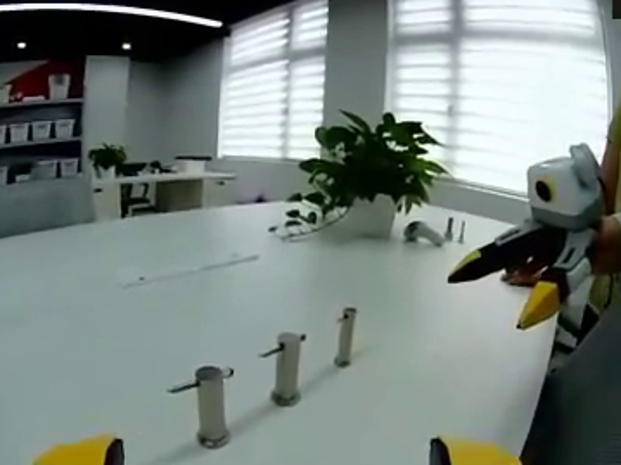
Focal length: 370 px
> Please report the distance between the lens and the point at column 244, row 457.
8.9 inches.
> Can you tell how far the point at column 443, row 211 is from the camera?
76.3 inches.
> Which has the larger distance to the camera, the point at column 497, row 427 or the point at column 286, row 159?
The point at column 286, row 159.
